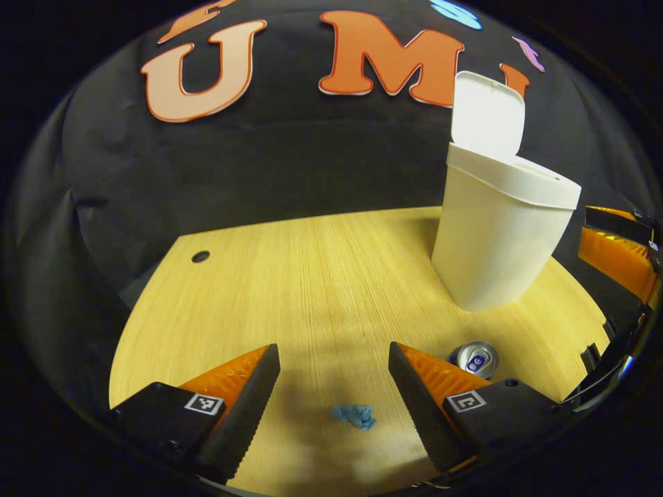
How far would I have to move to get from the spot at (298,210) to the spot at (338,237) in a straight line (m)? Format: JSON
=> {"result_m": 0.088}
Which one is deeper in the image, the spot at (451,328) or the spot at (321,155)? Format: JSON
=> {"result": "spot at (321,155)"}
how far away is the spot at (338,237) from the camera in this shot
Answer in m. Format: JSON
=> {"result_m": 0.319}
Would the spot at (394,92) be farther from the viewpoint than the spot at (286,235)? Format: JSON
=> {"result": false}
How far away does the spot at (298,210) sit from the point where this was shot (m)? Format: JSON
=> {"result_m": 0.351}
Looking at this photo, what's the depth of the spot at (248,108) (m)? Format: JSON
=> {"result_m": 0.207}
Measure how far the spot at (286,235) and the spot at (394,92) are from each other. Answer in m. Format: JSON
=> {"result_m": 0.281}
